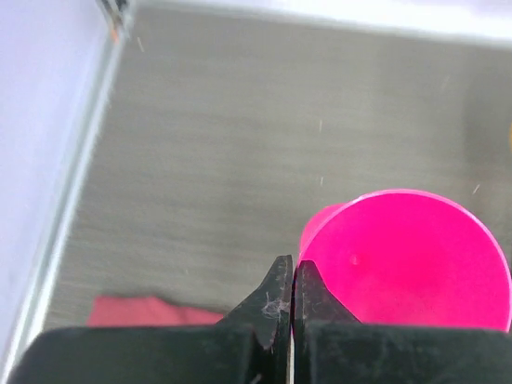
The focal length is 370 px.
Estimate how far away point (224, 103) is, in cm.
45.7
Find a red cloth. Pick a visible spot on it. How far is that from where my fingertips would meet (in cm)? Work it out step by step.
Where the fingertips would meet: pixel (292, 266), depth ≈ 14.9 cm
Red cloth: pixel (112, 311), depth ≈ 37.3 cm
Ahead = object depth - fingertip depth = 37.3 - 14.9 = 22.4 cm
Right of the fingertips ≈ -18.8 cm
Down from the fingertips ≈ 7.2 cm
Distance = √(ahead² + right² + down²) = √(22.4² + (-18.8)² + 7.2²) = 30.1 cm
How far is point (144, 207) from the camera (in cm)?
42.6
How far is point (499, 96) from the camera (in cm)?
46.0
